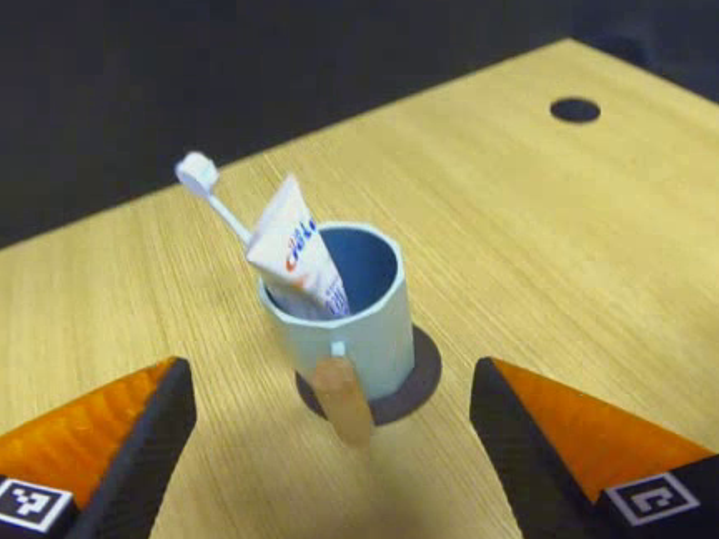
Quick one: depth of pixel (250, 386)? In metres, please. The camera is 0.358 m from pixel (250, 386).
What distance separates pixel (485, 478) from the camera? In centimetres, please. Looks like 30.7 cm.
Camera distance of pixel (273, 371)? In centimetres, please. It's 36.8 cm away.
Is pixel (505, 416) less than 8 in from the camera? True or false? True.
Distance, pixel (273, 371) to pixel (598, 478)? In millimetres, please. The distance is about 301 mm.
